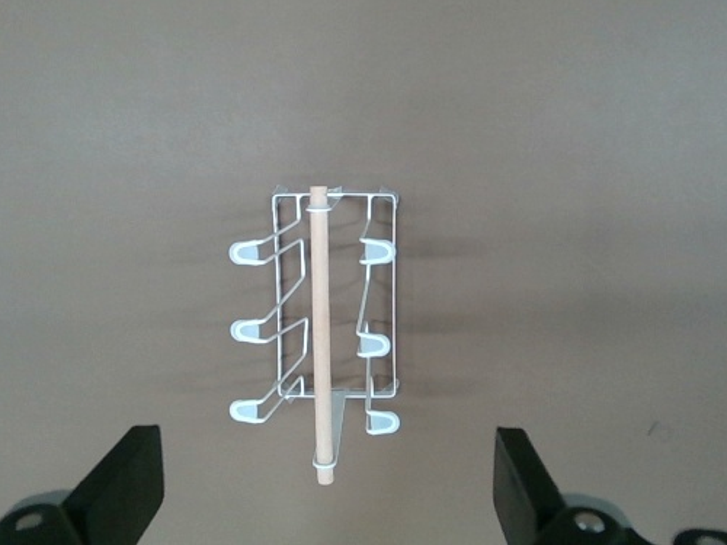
how far away is the spot at [439, 199] from the camera in this shot
I need it in inches.
23.9
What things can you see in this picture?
I can see a white wire rack with a wooden rod on a plain greyish-brown surface, and two black gripper fingers at the bottom edges.
Can you measure the spot at [173, 259] to the spot at [64, 439]? I need it in inches.
10.2
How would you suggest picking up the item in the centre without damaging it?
Grip it gently by a sturdy part of its frame and avoid bending the thin looped arms.
Measure the straight-line distance from the spot at [130, 268] to the rack at [320, 337]. I need it in inches.
11.5
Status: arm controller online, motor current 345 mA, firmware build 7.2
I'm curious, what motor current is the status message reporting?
345 mA
So how far away from us is the rack at [320, 337] in this picture? I need it in inches.
17.9
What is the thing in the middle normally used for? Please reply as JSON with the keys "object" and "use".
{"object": "white wire rack", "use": "holding or hanging items"}
